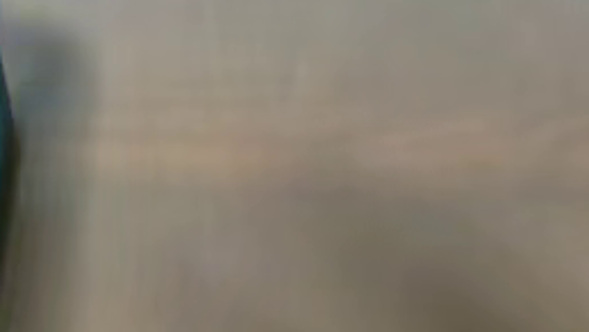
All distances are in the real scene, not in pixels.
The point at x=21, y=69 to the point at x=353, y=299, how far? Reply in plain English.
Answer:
A straight line from the point at x=21, y=69 to the point at x=353, y=299 would be 24.4 cm long.
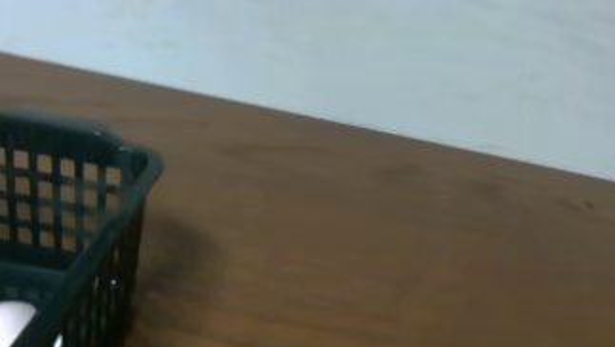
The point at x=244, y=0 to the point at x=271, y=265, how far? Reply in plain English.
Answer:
A straight line from the point at x=244, y=0 to the point at x=271, y=265 would be 27.2 cm long.
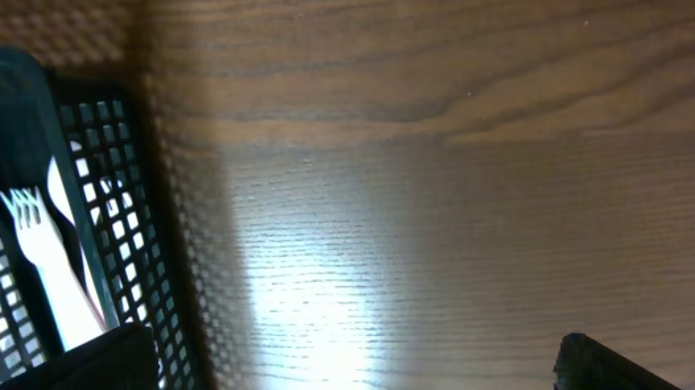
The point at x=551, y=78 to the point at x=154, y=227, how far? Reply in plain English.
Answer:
A straight line from the point at x=551, y=78 to the point at x=154, y=227 would be 24.7 cm long.
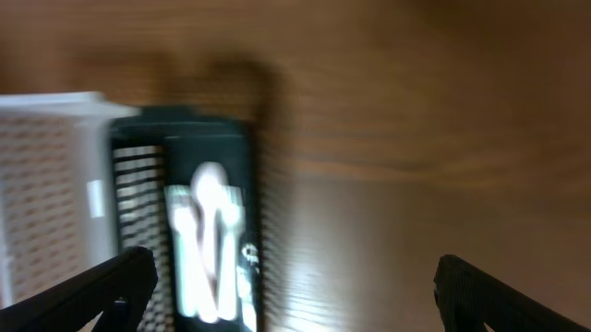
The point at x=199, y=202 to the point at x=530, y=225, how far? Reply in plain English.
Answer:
A straight line from the point at x=199, y=202 to the point at x=530, y=225 would be 33.9 cm long.
